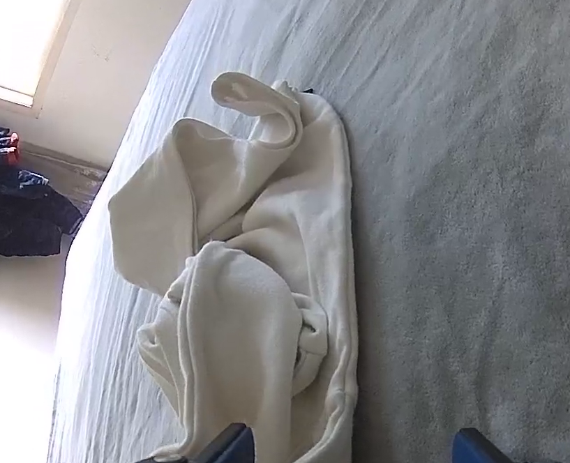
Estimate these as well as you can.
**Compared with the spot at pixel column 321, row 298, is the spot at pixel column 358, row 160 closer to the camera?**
no

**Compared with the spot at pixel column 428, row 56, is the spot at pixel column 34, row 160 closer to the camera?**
no

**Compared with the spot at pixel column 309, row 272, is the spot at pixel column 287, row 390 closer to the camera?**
yes

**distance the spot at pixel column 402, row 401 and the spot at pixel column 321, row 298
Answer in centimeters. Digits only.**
6.3

